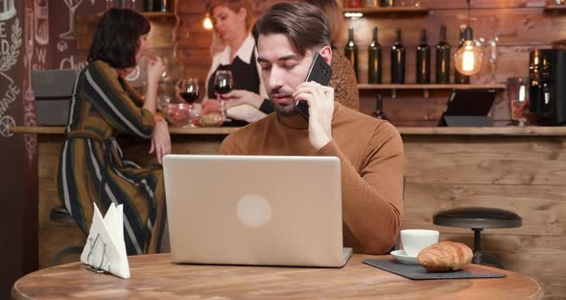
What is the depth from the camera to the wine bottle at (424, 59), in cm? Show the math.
Edges: (423, 29), (422, 83)
True size parallel to the image plane ≈ 36.9 cm
Size in pixels = sqrt((423 - 422)^2 + (83 - 29)^2) = 54 px
Focal length ≈ 840 px
Distance = focal length * true size / size in pixels = 840 * 36.9 / 54 = 574.0 cm
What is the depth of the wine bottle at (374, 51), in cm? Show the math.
Edges: (375, 26), (374, 83)
True size parallel to the image plane ≈ 39.1 cm
Size in pixels = sqrt((375 - 374)^2 + (83 - 26)^2) = 57 px
Distance = focal length * true size / size in pixels = 840 * 39.1 / 57 = 576.2 cm
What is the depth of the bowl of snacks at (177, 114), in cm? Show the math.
Edges: (164, 111), (189, 111)
True size parallel to the image plane ≈ 11.4 cm
Size in pixels = 189 - 164 = 25 px
Distance = focal length * true size / size in pixels = 840 * 11.4 / 25 = 383.0 cm
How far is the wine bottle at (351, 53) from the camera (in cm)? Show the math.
Edges: (353, 29), (355, 75)
True size parallel to the image plane ≈ 31.7 cm
Size in pixels = sqrt((355 - 353)^2 + (75 - 29)^2) = 46 px
Distance = focal length * true size / size in pixels = 840 * 31.7 / 46 = 578.9 cm
